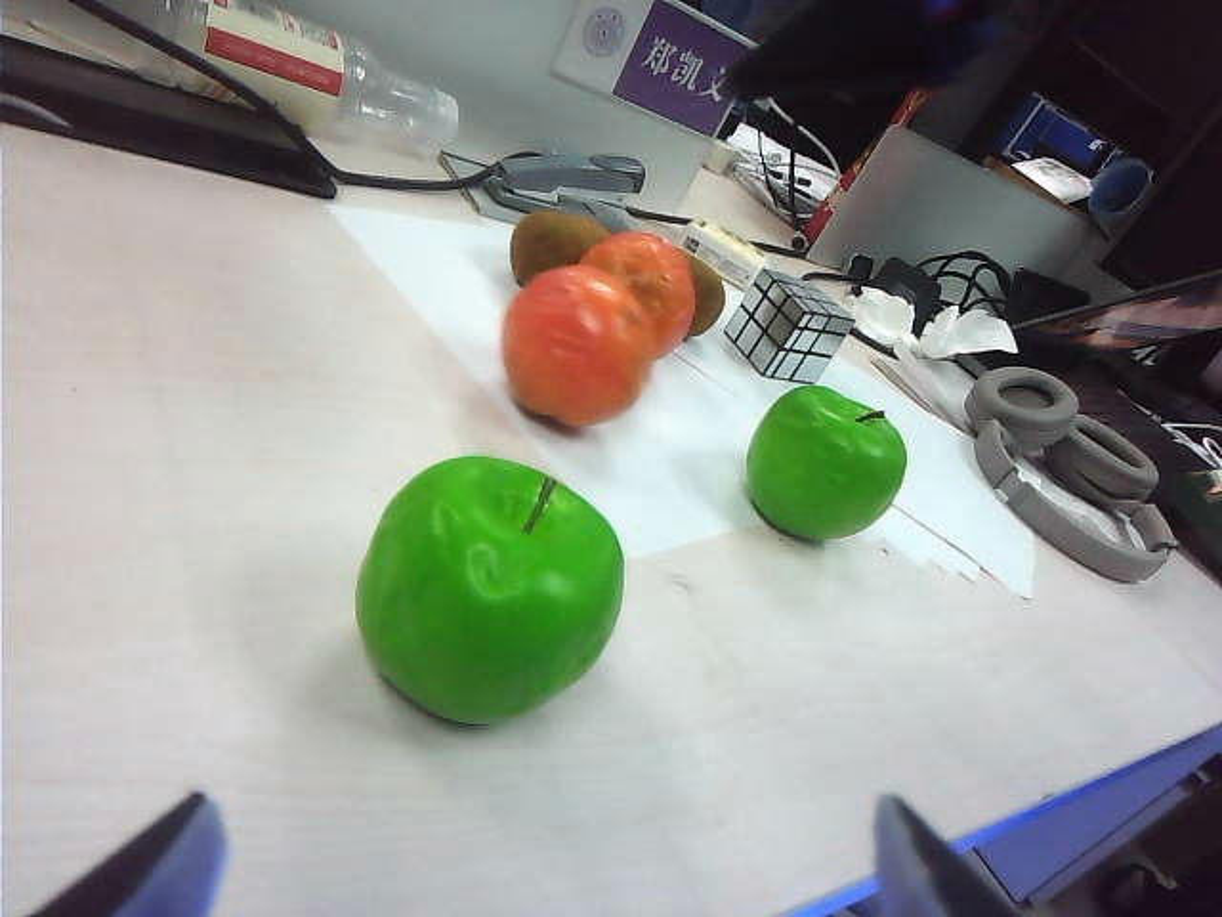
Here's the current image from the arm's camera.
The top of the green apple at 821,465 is 6.8 cm above the work surface.
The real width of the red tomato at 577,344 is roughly 7.1 cm.
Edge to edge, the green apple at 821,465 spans 7.8 cm.
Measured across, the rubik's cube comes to 7.8 cm.
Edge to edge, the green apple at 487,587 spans 7.7 cm.
